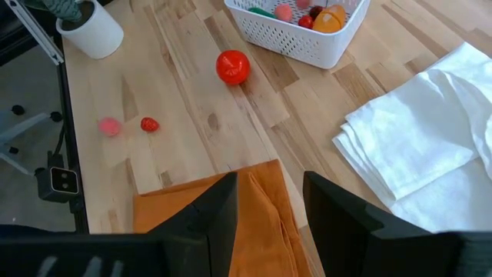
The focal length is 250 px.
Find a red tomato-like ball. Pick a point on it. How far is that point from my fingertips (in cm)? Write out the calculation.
Where the fingertips would meet: at (275, 181), depth ~ 10.9 cm
Red tomato-like ball: at (233, 66), depth ~ 38.9 cm
Forward = object depth - fingertip depth = 38.9 - 10.9 = 28.0 cm
Right of the fingertips ~ -3.8 cm
Down from the fingertips ~ -13.1 cm
Straight-line distance = sqrt(forward**2 + right**2 + down**2) = sqrt(28.0**2 + (-3.8)**2 + (-13.1)**2) = 31.1 cm
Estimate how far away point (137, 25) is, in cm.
54.1
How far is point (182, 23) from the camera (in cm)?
50.9
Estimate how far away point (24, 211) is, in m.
1.493
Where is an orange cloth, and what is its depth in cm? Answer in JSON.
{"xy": [267, 252], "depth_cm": 30.7}
